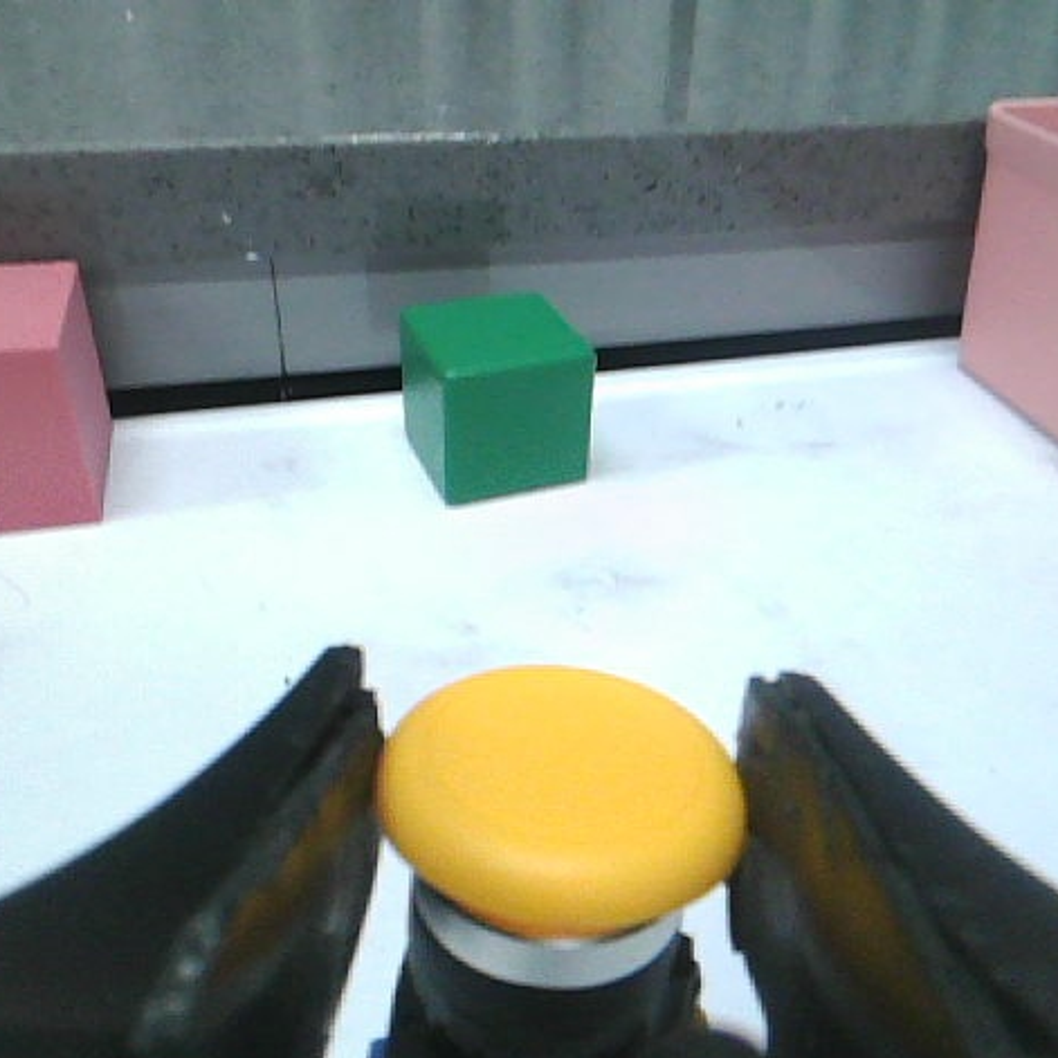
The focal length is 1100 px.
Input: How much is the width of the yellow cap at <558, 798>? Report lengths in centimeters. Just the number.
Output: 3.5
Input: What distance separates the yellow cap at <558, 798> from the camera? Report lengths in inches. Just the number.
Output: 4.0
